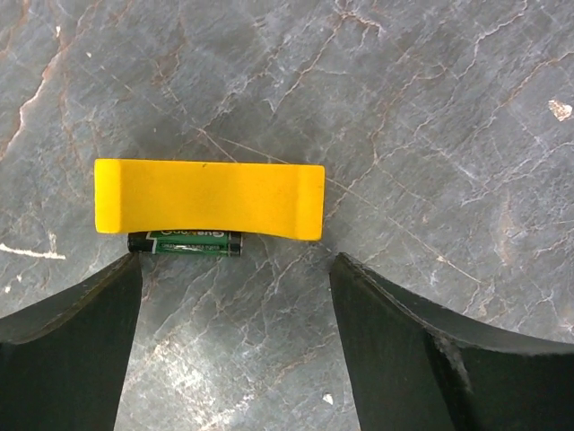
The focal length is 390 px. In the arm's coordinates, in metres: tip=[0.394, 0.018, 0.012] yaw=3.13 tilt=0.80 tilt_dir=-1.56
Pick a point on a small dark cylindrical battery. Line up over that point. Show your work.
Small dark cylindrical battery: at (212, 242)
Where the gripper would land: (236, 258)
Error right in the image ≈ -0.008 m
Error up in the image ≈ 0.008 m
Image right, in the arm's axes = (cos(yaw), sin(yaw)) = (cos(3.13), sin(3.13)) = (-1.000, 0.012)
Image up, in the arm's axes = (-sin(yaw), cos(yaw)) = (-0.012, -1.000)
Move = error right * image right + error up * image up = -0.008 * (-1.000, 0.012) + 0.008 * (-0.012, -1.000) = (0.008, -0.008) m
Target = tip + move = (0.394, 0.018) + (0.008, -0.008) = (0.402, 0.010) m
Length of the move = sqrt(0.008^2 + (-0.008)^2) = 0.011 m
Lined up to begin with (within 0.02 m)? 0.011 < 0.02, so yes
